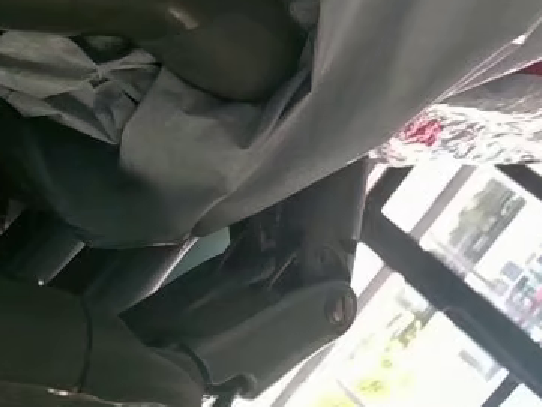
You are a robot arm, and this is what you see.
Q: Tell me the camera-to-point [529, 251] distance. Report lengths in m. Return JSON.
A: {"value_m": 2.82}
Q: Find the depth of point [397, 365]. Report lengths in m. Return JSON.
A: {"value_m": 2.95}
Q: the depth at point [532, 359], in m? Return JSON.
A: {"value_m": 2.71}
